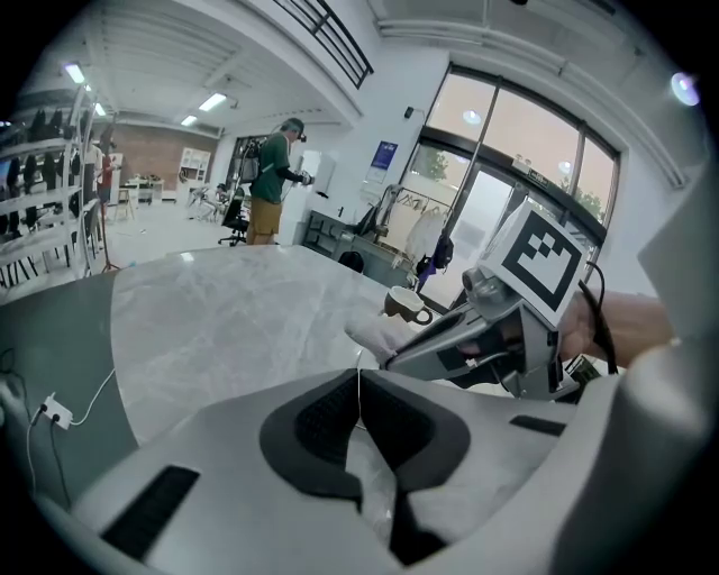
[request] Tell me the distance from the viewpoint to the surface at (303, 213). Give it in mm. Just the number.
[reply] 2583
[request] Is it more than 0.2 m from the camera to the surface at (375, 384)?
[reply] Nope.
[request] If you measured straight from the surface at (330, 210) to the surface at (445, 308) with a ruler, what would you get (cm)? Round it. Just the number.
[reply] 260
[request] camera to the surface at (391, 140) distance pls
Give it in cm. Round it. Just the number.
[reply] 216
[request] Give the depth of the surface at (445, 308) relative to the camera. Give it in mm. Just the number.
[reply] 2667
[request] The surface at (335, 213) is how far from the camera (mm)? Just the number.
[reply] 2804
